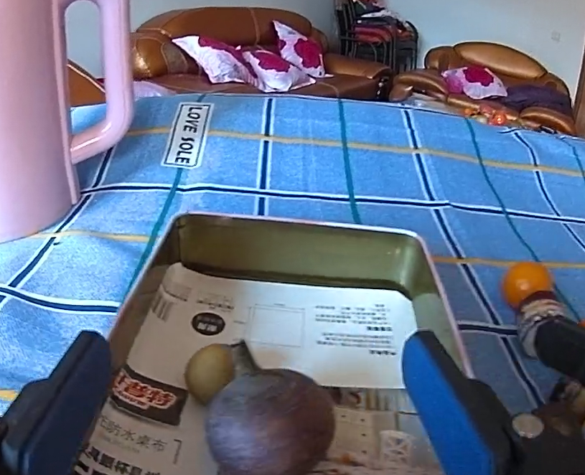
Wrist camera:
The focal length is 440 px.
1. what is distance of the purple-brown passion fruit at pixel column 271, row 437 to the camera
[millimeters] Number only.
140
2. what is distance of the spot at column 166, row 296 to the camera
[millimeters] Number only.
245
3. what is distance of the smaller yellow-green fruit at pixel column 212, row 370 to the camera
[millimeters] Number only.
185
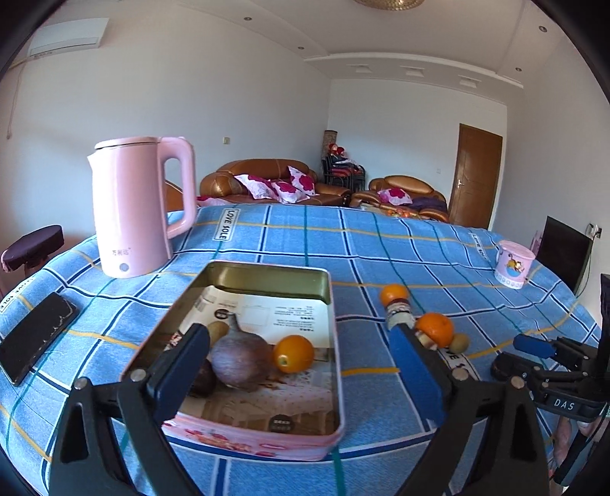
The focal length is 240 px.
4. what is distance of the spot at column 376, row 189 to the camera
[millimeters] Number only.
3640
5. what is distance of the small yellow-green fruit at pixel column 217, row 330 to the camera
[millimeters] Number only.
200
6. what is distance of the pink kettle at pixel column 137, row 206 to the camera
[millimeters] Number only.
281
